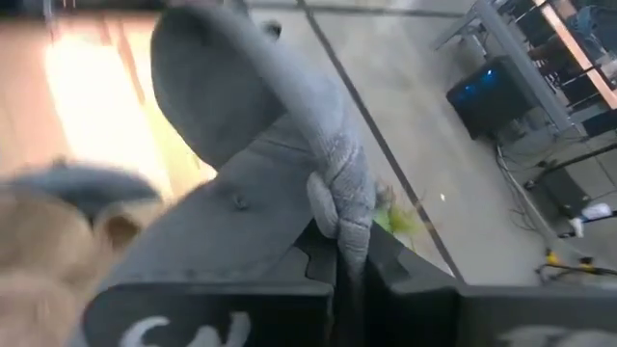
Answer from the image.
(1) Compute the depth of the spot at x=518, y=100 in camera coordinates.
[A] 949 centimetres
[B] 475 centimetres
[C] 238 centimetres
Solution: [C] 238 centimetres
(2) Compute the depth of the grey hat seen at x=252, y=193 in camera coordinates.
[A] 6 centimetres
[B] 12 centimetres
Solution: [B] 12 centimetres
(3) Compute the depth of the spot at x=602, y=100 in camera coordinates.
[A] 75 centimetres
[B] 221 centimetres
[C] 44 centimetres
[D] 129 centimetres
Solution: [B] 221 centimetres
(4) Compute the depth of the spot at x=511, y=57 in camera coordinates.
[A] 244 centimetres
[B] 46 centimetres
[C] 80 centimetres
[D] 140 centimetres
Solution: [A] 244 centimetres
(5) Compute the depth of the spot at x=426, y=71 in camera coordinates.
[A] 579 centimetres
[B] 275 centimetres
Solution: [B] 275 centimetres
